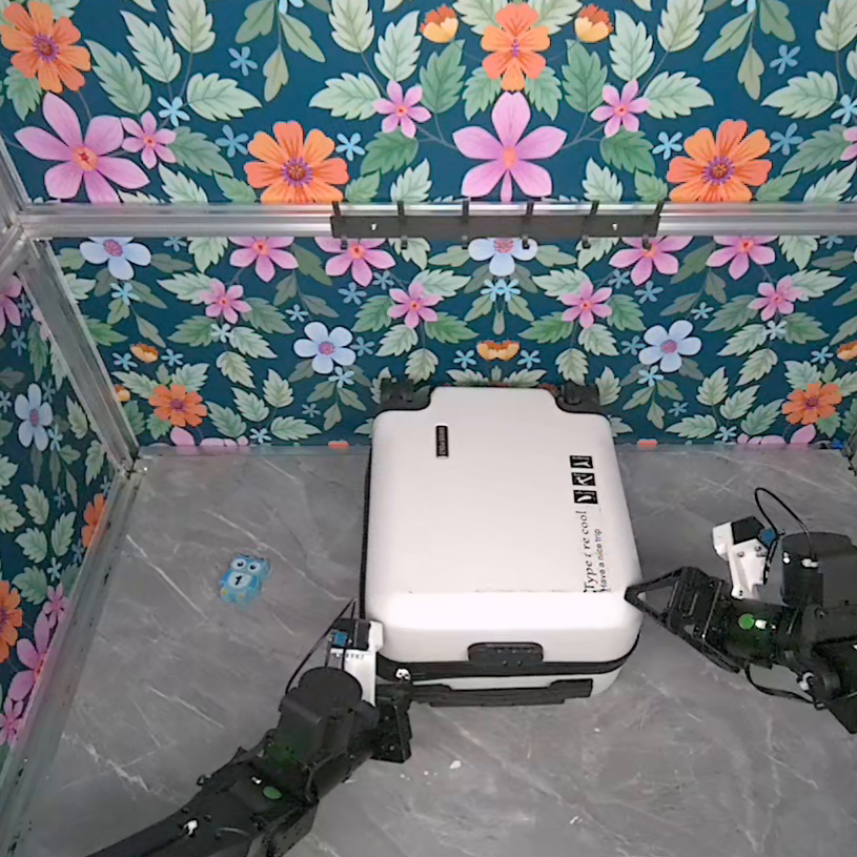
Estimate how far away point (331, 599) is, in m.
1.049
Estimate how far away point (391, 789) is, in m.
0.887
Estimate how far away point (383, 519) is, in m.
0.877
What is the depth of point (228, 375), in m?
1.150
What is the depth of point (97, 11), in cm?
77.8
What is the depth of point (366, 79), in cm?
83.2
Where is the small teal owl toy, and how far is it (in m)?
(243, 578), 1.050 m
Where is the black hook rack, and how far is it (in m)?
(400, 225), 0.929 m
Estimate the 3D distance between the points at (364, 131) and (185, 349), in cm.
41.8
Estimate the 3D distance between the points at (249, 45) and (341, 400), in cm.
49.2
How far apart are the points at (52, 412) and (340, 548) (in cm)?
43.9
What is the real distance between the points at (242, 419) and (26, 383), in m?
0.305
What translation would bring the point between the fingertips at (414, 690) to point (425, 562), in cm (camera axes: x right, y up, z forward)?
1.3, 14.5, -2.7
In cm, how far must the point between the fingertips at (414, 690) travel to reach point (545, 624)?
16.9
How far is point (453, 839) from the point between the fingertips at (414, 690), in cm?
17.0
